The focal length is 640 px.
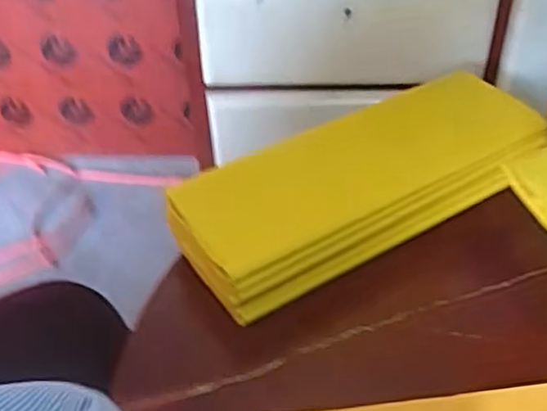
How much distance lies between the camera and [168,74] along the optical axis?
138.7cm

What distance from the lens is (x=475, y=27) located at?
0.721 meters

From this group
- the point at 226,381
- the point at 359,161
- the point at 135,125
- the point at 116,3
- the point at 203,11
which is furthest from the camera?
the point at 135,125

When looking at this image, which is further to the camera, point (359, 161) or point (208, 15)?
point (208, 15)

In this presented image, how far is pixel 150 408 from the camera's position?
463 millimetres

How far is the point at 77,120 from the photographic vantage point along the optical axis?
1.469 metres

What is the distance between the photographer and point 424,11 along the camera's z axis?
716 millimetres

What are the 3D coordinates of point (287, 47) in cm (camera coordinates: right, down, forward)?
(1.7, -18.7, 76.0)

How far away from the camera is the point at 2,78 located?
1.398 metres

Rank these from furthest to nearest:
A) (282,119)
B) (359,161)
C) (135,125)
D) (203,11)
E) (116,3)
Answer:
1. (135,125)
2. (116,3)
3. (282,119)
4. (203,11)
5. (359,161)

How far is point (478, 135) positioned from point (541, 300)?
0.513 feet

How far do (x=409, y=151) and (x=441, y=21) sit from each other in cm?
24.4

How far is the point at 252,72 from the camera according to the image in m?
0.790

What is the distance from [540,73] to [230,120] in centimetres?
38.8

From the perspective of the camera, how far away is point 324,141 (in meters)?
0.573

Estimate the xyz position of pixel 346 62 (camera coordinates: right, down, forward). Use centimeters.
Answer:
(8.7, -17.1, 76.5)

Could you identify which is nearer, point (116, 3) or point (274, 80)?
point (274, 80)

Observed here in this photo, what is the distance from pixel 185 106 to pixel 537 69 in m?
0.852

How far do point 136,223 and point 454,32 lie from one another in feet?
2.875

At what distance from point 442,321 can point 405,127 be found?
0.568 ft

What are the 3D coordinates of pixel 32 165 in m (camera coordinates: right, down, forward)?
(-0.571, -0.094, 1.546)

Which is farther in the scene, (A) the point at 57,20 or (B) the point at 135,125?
(B) the point at 135,125

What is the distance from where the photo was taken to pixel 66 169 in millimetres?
1539
